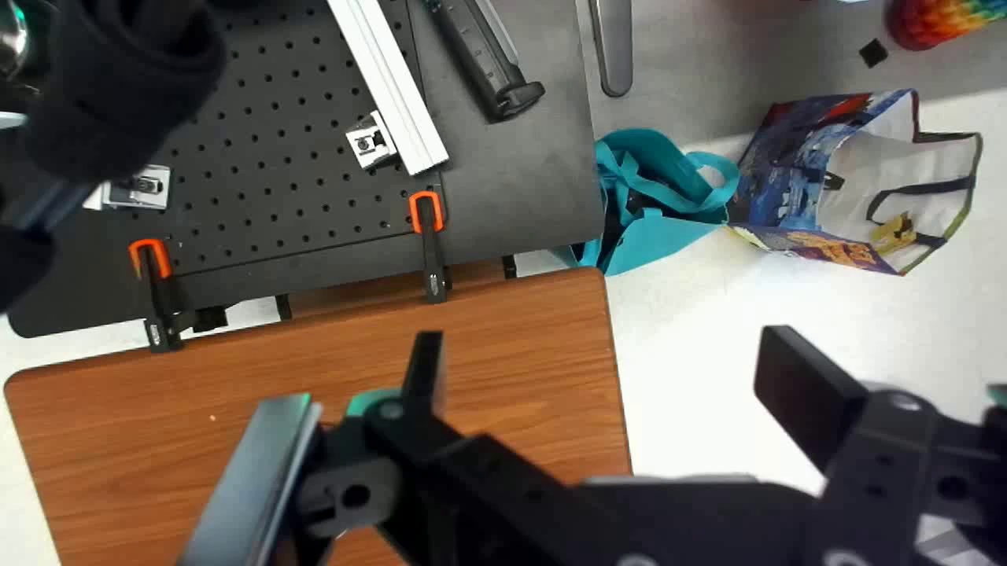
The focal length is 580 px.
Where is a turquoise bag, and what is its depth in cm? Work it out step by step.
Location: (665, 209)
Edges: (645, 263), (671, 142)
Apparent size = √((671 − 645)² + (263 − 142)²) = 124 px
True size ≈ 22.3 cm
Distance from the camera = focal length × true size ÷ apparent size = 580 × 22.3 ÷ 124 = 104.3 cm
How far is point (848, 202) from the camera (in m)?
1.188
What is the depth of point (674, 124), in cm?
126.0
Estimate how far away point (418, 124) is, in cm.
51.1
